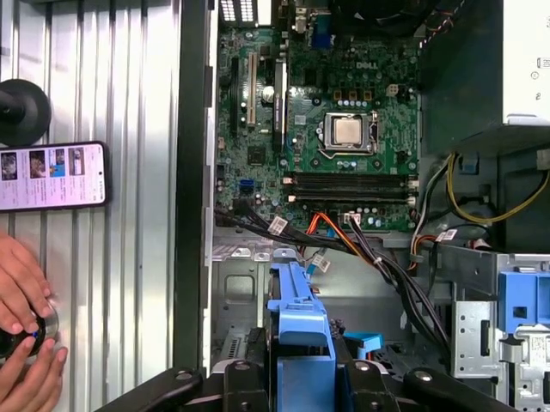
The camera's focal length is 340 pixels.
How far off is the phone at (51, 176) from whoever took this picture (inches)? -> Estimated at 16.1 inches.
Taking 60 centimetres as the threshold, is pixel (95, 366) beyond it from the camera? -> No
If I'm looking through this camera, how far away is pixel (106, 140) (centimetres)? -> 42.3 centimetres or so.
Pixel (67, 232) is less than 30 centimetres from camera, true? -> No
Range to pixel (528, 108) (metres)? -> Around 0.273 metres.
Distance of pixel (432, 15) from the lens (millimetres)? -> It's roughly 361 millimetres from the lens.
